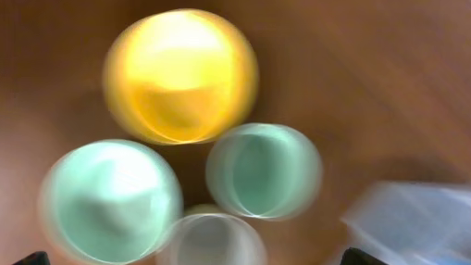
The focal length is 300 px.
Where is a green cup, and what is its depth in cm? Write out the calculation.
Pixel: (111, 200)
Endpoints: (41, 220), (179, 186)
Apparent span = √((179 − 41)² + (220 − 186)²) = 142 px
Real span ≈ 15.7 cm
Distance = focal length × real span ÷ apparent span = 300 × 15.7 ÷ 142 = 33.2 cm
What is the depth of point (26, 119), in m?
0.324
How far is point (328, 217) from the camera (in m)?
0.342
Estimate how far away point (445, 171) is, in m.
0.343
